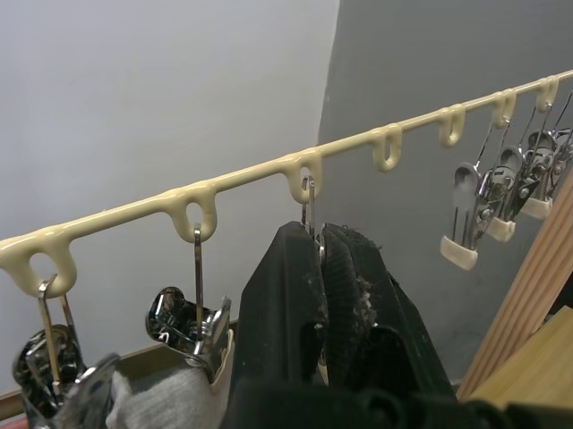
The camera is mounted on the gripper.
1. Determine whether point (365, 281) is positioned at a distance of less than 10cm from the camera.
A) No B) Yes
B) Yes
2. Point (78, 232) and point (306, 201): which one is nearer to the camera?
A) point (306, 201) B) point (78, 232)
B) point (78, 232)
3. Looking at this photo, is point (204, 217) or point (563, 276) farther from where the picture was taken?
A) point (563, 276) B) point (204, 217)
A) point (563, 276)
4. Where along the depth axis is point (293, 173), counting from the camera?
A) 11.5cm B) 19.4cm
A) 11.5cm
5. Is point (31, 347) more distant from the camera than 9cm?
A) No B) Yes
B) Yes
